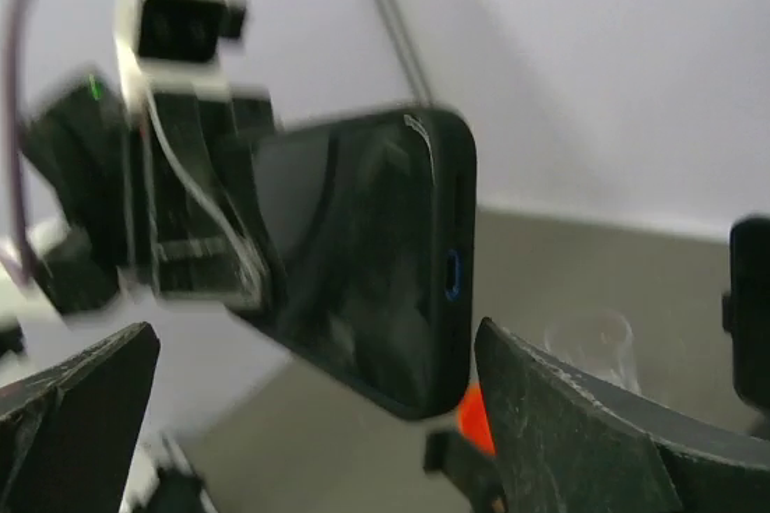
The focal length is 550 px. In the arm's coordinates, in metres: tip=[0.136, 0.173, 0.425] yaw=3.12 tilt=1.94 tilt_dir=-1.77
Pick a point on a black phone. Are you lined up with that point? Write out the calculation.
Black phone: at (365, 201)
Spot straight below the gripper: (327, 353)
Error right in the image ~ 0.027 m
Error up in the image ~ 0.002 m
Image right, in the arm's axes = (cos(yaw), sin(yaw)) = (cos(3.12), sin(3.12)) = (-1.000, 0.022)
Image up, in the arm's axes = (-sin(yaw), cos(yaw)) = (-0.022, -1.000)
Move = error right * image right + error up * image up = 0.027 * (-1.000, 0.022) + 0.002 * (-0.022, -1.000) = (-0.027, -0.001) m
Goal = tip + move = (0.136, 0.173) + (-0.027, -0.001) = (0.109, 0.172) m
Distance to move = sqrt((-0.027)**2 + (-0.001)**2) = 0.027 m
Lined up (within 0.02 m)? 0.027 >= 0.02, so no
